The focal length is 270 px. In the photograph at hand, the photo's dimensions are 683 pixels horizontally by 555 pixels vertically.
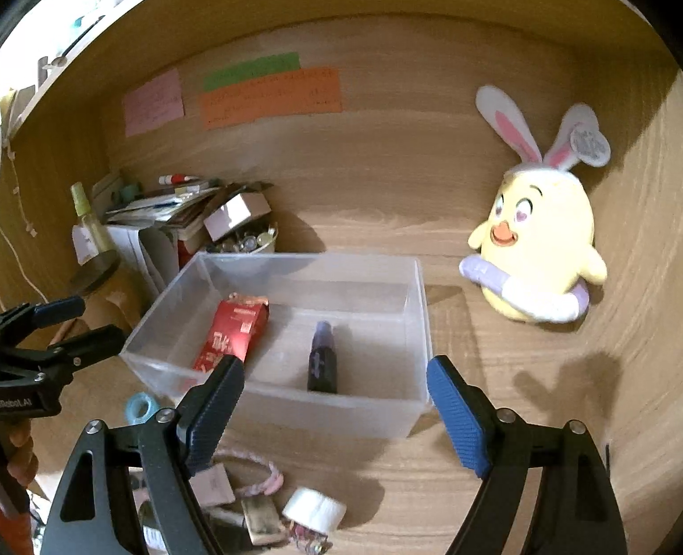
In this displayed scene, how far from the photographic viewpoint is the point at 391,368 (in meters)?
0.25

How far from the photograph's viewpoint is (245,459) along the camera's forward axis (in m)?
0.18

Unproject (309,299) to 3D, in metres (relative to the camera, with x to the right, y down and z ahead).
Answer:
(-0.038, 0.026, 0.322)

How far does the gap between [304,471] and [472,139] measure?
403mm

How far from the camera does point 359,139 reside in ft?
1.06

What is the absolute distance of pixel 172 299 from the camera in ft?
0.83

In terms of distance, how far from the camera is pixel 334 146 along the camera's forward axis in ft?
1.10

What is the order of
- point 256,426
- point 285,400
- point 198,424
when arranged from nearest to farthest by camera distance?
point 198,424 → point 285,400 → point 256,426

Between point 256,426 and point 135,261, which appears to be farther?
point 135,261

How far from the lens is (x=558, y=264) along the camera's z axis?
20.4 cm

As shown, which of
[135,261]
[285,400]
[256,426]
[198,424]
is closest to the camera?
[198,424]

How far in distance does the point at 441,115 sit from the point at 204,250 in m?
0.37

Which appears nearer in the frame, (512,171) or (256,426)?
(256,426)

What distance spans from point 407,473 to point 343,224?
0.33m

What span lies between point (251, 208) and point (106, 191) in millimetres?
297

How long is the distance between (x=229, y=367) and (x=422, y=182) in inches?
13.16

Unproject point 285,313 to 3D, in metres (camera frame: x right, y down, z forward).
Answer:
(-0.067, 0.043, 0.323)

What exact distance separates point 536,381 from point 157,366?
1.158 ft

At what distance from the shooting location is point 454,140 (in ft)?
0.98

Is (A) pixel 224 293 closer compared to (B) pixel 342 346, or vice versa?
(B) pixel 342 346

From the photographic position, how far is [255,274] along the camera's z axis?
1.007ft

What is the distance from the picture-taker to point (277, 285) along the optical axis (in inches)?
12.35

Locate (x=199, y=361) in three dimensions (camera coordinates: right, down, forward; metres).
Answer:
(-0.150, 0.088, 0.254)
